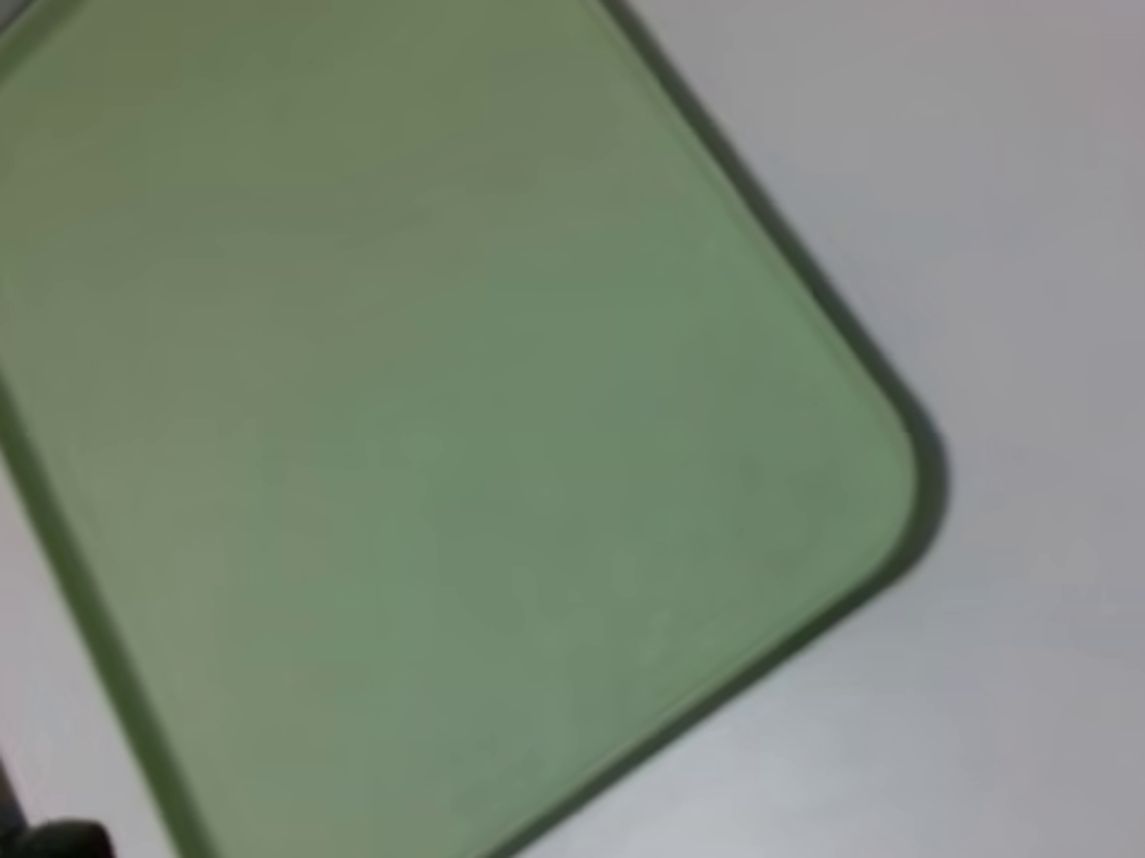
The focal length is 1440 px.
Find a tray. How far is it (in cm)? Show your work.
Location: (424, 431)
Edges: (58, 579), (700, 117)
Span in pixels = sqrt((700 - 58)^2 + (579 - 117)^2) = 791 px
Real span: about 27.1 cm
Depth = focal length * real span / span in pixels = 1440 * 27.1 / 791 = 49.3 cm
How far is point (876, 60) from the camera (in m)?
0.431
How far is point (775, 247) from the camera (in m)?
0.426
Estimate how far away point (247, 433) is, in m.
0.494
